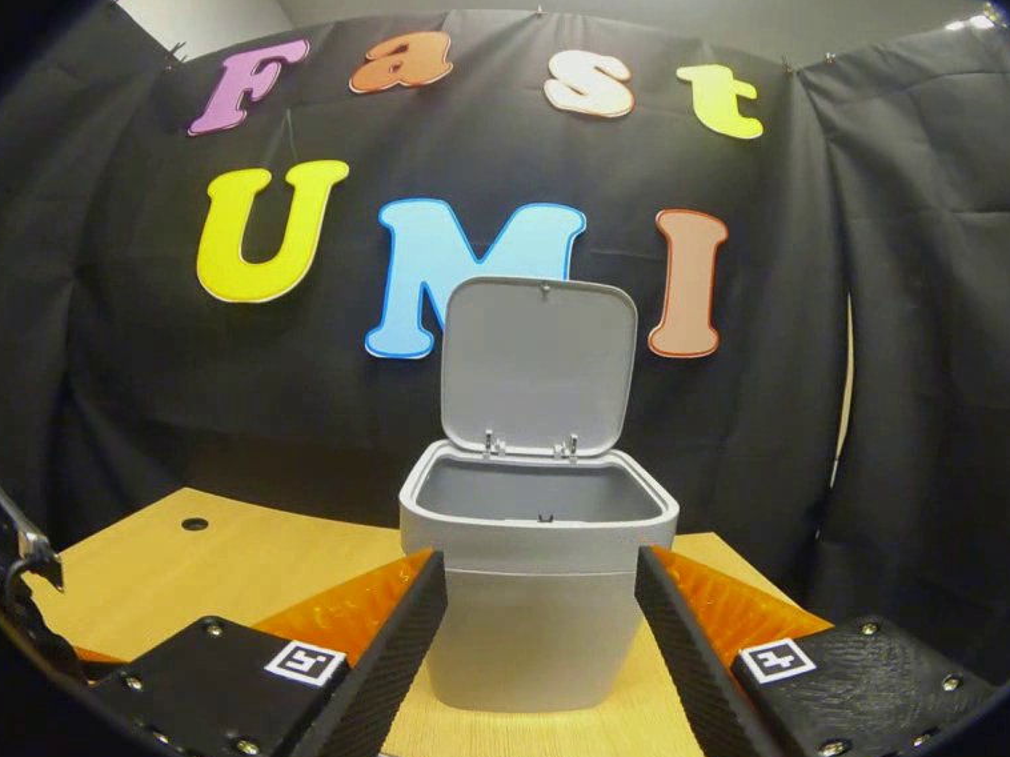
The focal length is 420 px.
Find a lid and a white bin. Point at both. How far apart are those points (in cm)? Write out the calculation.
Lid: pixel (540, 336), depth ≈ 41.6 cm
White bin: pixel (533, 505), depth ≈ 45.1 cm
Offset in the image plane ≈ 20.8 cm
Depth offset = 45.1 − 41.6 = 3.5 cm
Straight-line distance = √(offset in the image plane² + depth offset²) = √(20.8² + 3.5²) = 21.1 cm
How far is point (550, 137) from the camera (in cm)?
66.1
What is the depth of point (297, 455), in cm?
66.8
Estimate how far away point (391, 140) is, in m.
0.63
